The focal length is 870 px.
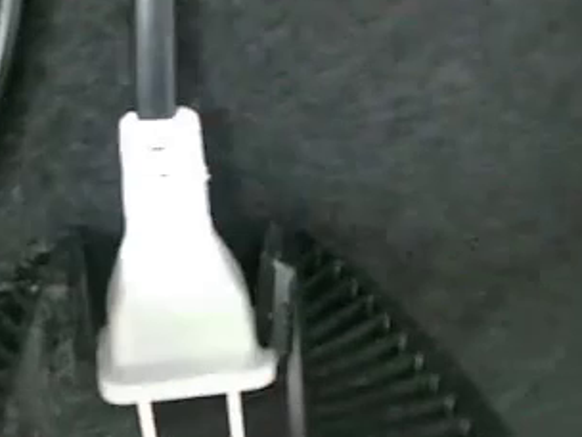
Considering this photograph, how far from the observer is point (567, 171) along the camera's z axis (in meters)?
0.122

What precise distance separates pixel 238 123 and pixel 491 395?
5.9 cm

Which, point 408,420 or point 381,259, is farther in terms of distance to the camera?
point 381,259

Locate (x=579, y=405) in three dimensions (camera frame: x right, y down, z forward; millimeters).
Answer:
(42, 28, 141)

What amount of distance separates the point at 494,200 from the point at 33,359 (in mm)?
64

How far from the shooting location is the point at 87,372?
4.96 inches

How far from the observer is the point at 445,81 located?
0.112m

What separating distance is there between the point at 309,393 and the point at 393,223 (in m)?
0.031

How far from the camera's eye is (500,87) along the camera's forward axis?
11.4 centimetres

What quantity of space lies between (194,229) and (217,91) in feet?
0.058

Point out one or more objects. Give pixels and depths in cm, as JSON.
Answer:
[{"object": "plug", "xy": [179, 282], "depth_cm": 11.2}]

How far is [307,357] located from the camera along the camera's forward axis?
0.104 m

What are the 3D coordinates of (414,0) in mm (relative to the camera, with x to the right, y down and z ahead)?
(15, -26, 107)

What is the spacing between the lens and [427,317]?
13.0cm

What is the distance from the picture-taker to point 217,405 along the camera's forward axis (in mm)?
133

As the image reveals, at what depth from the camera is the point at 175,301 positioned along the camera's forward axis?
11.3cm

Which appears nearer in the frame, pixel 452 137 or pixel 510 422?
pixel 452 137
